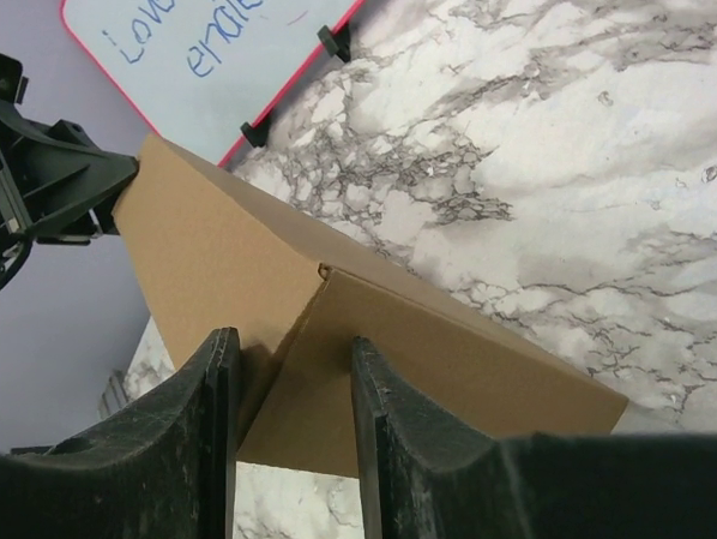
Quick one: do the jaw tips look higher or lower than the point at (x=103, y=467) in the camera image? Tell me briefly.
In the camera image, the jaw tips appear higher than the point at (x=103, y=467).

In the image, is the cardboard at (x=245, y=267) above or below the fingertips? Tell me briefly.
The cardboard at (x=245, y=267) appears above the fingertips in the image.

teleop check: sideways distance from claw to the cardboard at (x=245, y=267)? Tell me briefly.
Should be 2 cm to the left.

